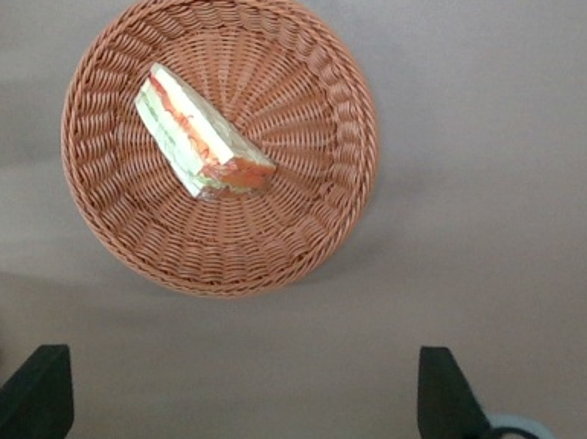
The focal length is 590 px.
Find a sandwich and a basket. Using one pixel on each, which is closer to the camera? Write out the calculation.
Sandwich: at (202, 136), depth ≈ 49.1 cm
Basket: at (313, 83), depth ≈ 57.7 cm
Compare the depths: 49.1 < 57.7
Answer: sandwich
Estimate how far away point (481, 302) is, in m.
0.63
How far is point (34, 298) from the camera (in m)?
0.63
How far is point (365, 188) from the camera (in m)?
0.55
